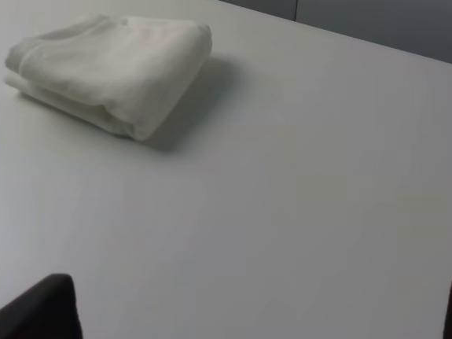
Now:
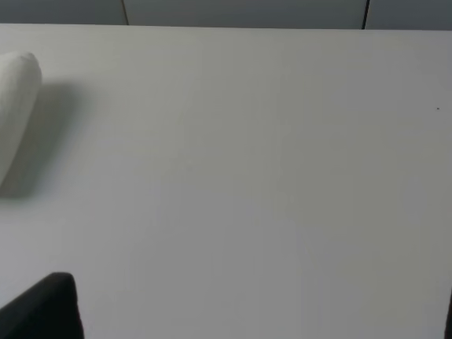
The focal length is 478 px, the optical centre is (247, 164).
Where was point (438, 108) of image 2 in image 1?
out of view
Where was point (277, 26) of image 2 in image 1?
[444, 58]
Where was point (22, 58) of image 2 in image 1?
[200, 28]
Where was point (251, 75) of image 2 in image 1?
[405, 101]
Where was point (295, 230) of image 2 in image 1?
[411, 269]
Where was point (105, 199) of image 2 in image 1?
[235, 176]
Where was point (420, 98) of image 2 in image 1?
out of view
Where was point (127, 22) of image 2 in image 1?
[295, 19]
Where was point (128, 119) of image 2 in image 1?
[275, 109]
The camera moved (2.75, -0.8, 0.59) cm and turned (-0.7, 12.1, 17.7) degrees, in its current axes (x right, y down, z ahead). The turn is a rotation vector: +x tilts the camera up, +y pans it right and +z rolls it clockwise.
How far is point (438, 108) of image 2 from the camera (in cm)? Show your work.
Same point in image 1: out of view, so can't triangulate
Depth ≈ 52.1 cm
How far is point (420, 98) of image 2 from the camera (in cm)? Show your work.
Same point in image 1: out of view, so can't triangulate
Depth ≈ 53.2 cm
